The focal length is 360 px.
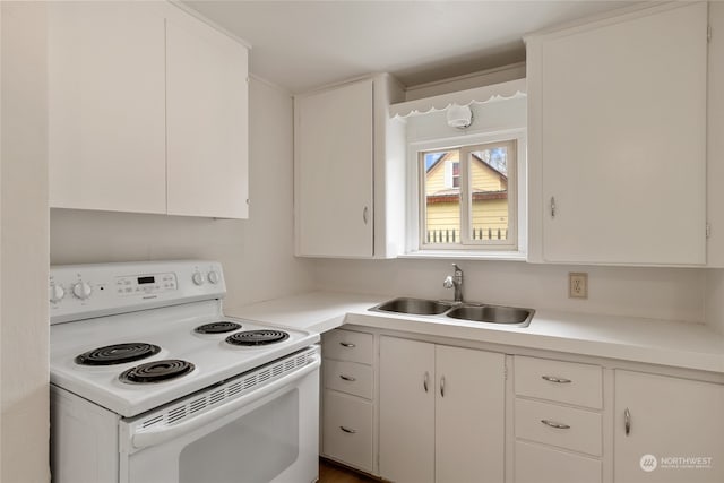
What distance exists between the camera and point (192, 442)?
100 centimetres

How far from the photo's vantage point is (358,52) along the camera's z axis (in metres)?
1.90

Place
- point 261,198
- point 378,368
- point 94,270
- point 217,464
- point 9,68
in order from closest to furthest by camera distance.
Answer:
point 9,68 < point 217,464 < point 94,270 < point 378,368 < point 261,198

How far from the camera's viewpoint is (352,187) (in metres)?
2.23

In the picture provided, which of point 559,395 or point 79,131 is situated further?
point 559,395

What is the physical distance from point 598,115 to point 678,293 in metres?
0.91

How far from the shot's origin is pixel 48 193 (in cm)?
97

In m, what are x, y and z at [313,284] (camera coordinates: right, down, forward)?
(-0.36, 0.32, 2.70)

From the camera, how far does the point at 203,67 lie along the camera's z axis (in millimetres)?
1582

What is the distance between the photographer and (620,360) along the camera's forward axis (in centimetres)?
136

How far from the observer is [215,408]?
1020 mm

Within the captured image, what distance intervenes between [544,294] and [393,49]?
153cm

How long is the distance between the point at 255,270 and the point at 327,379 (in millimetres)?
773

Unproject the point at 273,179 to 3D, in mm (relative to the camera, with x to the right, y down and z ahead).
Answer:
(-571, -400, 2332)

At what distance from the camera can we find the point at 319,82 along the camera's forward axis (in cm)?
227

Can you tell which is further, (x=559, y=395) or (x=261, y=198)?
(x=261, y=198)

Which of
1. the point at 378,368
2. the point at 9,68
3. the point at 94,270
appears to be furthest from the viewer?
the point at 378,368

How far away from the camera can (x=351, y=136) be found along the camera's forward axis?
2.23 metres

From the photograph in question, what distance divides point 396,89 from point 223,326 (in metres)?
1.69

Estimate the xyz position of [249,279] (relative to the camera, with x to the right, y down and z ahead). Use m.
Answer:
(-0.67, 0.23, 2.17)

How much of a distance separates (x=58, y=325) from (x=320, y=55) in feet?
5.47

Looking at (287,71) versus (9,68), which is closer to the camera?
(9,68)

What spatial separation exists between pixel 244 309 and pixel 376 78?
154 centimetres
